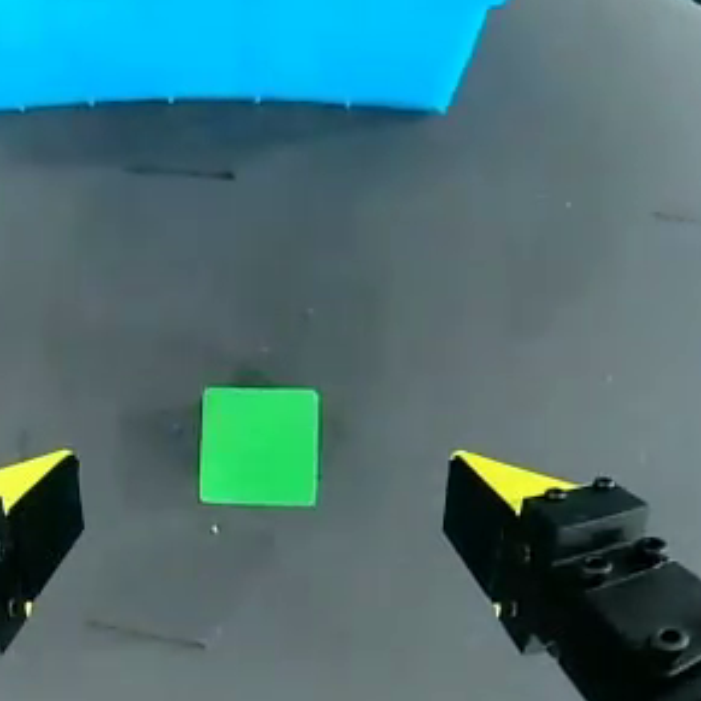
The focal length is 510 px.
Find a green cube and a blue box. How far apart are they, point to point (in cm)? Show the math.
Green cube: at (261, 446), depth ≈ 11.9 cm
Blue box: at (181, 46), depth ≈ 15.7 cm
Difference across the image ≈ 12.3 cm
Depth difference = 15.7 − 11.9 = 3.8 cm
Distance = √(difference across the image² + depth difference²) = √(12.3² + 3.8²) = 12.9 cm
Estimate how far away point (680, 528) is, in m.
0.129
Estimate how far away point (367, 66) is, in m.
0.163
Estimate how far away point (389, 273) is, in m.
0.162
